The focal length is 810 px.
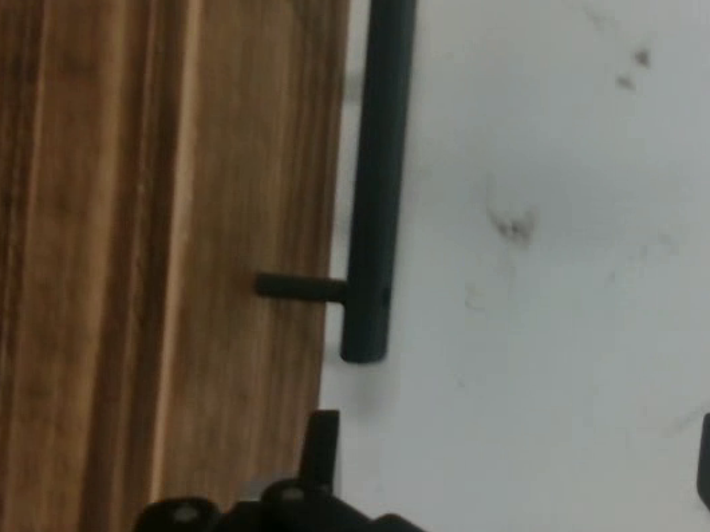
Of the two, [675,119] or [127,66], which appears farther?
[675,119]

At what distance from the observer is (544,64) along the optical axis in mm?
362

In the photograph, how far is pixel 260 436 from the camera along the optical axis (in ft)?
1.12

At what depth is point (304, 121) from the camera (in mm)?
365

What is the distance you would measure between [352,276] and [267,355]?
6.0 centimetres

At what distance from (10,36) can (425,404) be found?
0.743 feet

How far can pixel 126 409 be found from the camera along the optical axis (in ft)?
0.92

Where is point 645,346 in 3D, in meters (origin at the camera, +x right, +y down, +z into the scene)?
(0.120, 0.033, 0.334)

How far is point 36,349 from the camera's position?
0.29 metres

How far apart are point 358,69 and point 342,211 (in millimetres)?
70

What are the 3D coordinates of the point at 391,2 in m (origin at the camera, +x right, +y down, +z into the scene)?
(0.014, -0.101, 0.312)

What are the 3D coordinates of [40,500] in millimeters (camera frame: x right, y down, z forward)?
(-108, 81, 283)

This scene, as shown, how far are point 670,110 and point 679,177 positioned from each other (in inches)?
1.13

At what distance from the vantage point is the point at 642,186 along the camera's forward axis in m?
0.34

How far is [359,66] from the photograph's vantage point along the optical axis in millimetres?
401

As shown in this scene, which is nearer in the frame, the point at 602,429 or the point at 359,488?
the point at 602,429

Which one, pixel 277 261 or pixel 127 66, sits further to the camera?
pixel 277 261

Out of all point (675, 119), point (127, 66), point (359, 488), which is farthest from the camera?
point (359, 488)

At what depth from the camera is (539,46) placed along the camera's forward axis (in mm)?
363

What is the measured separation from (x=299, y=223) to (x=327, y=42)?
88 mm

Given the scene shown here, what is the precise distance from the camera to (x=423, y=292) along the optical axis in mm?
377

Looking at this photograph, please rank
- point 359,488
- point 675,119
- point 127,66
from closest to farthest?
point 127,66 → point 675,119 → point 359,488
